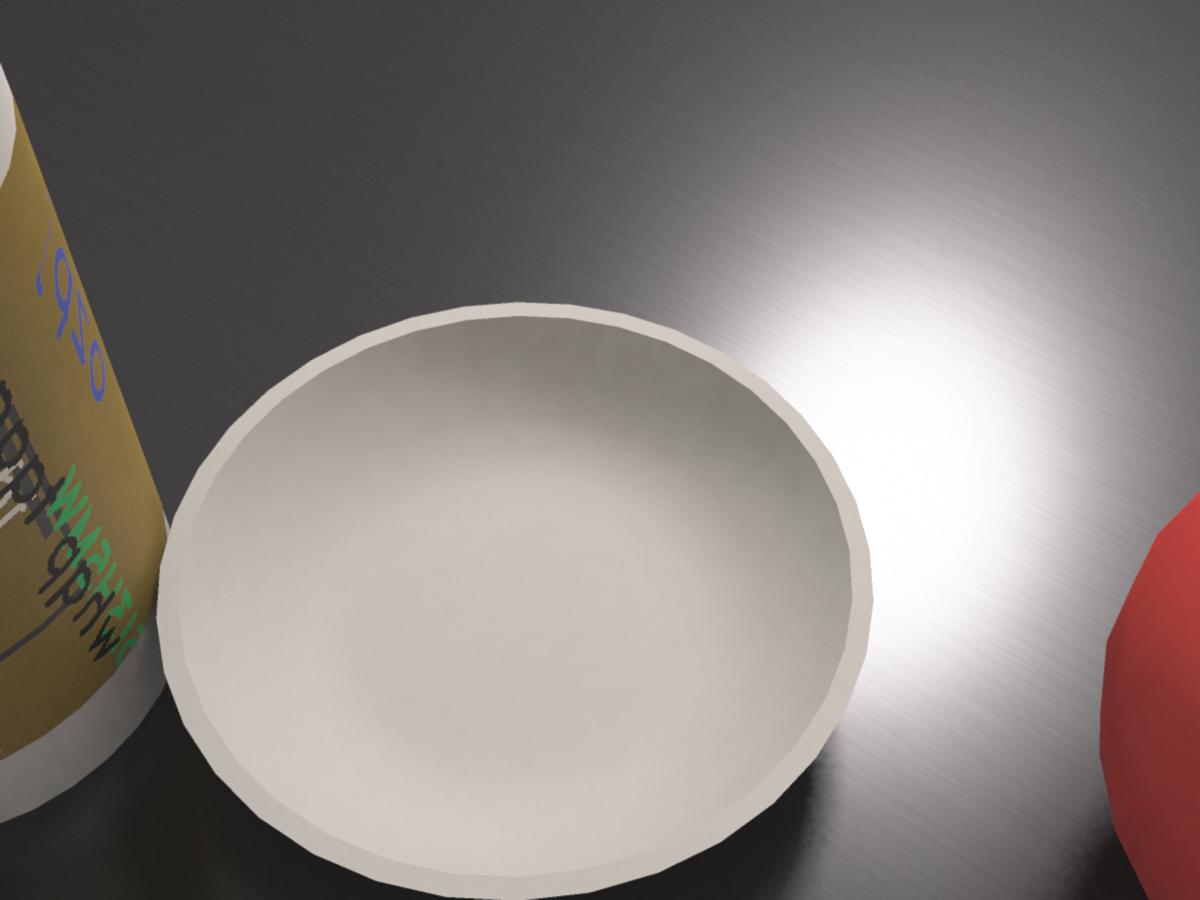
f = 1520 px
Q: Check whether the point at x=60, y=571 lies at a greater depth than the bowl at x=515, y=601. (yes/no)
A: no
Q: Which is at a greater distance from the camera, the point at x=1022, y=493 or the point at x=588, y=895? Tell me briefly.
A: Looks like the point at x=1022, y=493.
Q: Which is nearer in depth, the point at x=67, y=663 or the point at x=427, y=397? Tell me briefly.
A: The closer one is the point at x=67, y=663.
